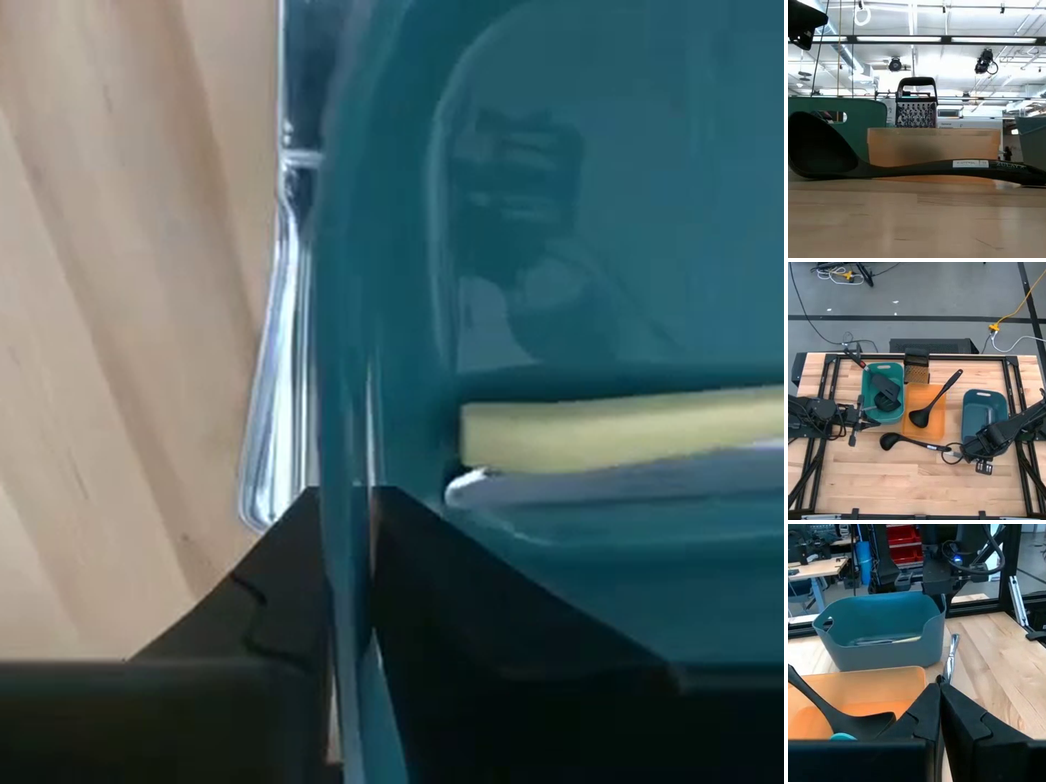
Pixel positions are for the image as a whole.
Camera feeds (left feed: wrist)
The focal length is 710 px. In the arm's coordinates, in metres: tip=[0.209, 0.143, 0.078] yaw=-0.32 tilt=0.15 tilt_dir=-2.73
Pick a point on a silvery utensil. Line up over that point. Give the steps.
Silvery utensil: pixel (266, 344)
Going straight down, the gripper lands at: (371, 339)
Offset right in the picture ≈ -0.027 m
Offset up in the picture ≈ -0.008 m
Picture right, in the arm's axes = (cos(yaw), sin(yaw)) = (cos(-0.32), sin(-0.32)) = (0.949, -0.315)
Picture up, in the arm's axes = (-sin(yaw), cos(yaw)) = (0.315, 0.949)
Move = offset right × picture right + offset up × picture up = -0.027 × (0.949, -0.315) + (-0.008) × (0.315, 0.949) = (-0.028, 0.001) m
Target = tip + move = (0.209, 0.143) + (-0.028, 0.001) = (0.181, 0.144) m
Distance to move = √((-0.028)² + 0.001²) = 0.028 m
Already lined up (within 0.02 m)? 0.028 ≥ 0.02, so no
